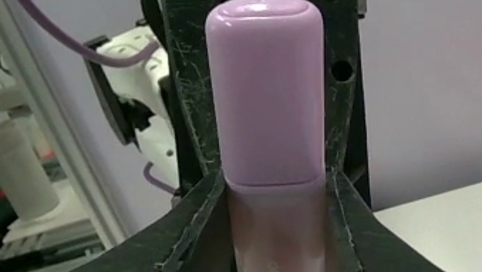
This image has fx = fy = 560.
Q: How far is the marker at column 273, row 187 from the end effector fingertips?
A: 19 millimetres.
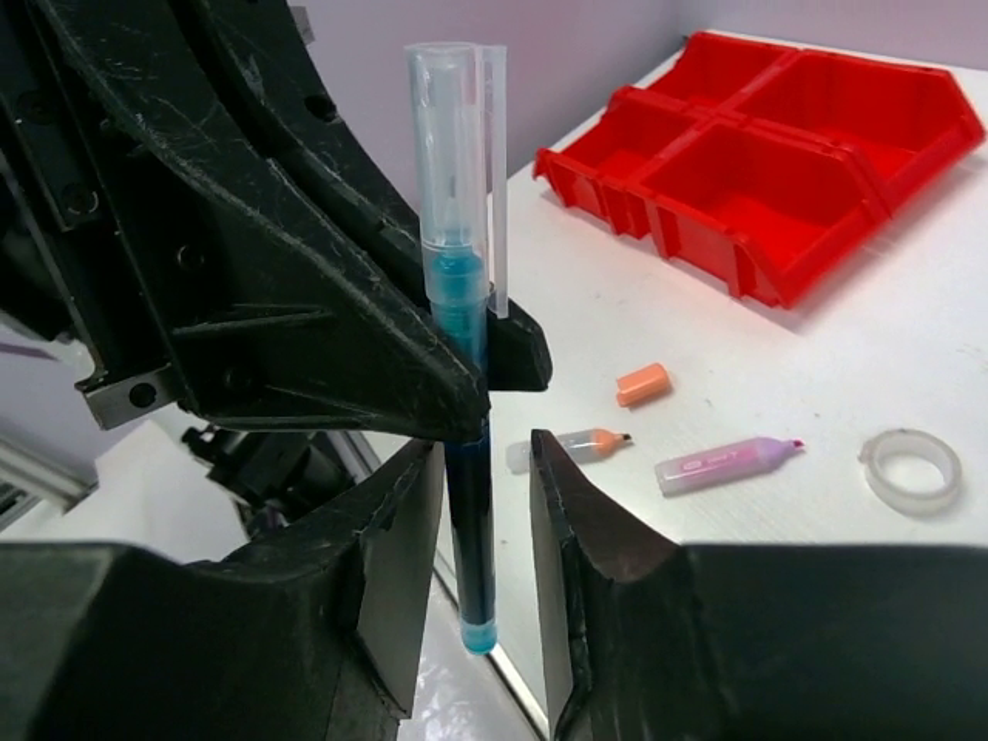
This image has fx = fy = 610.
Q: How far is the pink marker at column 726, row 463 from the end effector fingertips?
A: 327 millimetres.
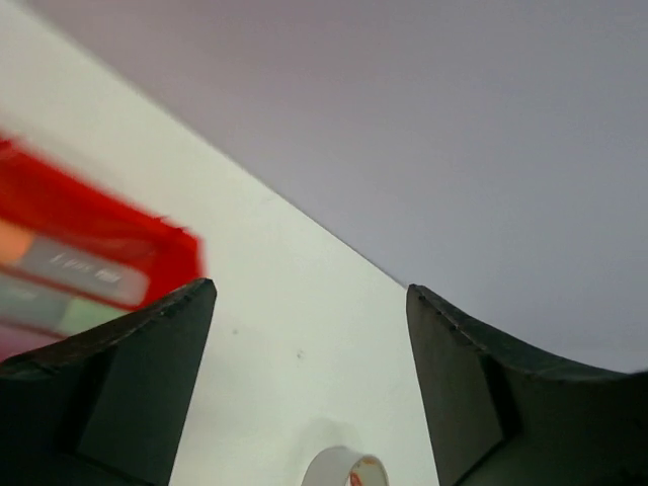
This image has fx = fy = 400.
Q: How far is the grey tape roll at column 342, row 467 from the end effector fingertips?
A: 278 millimetres.
